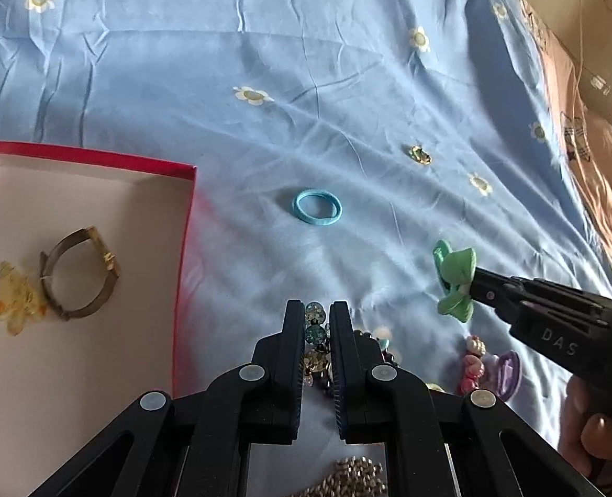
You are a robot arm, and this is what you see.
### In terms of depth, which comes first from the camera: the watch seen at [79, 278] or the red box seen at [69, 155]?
watch

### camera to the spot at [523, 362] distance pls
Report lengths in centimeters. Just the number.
23.5

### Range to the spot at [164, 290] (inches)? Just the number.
7.8

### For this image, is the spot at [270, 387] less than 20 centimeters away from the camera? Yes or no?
yes

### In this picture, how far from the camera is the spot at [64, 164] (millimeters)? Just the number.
210

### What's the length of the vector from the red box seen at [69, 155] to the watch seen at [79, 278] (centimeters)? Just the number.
10.9

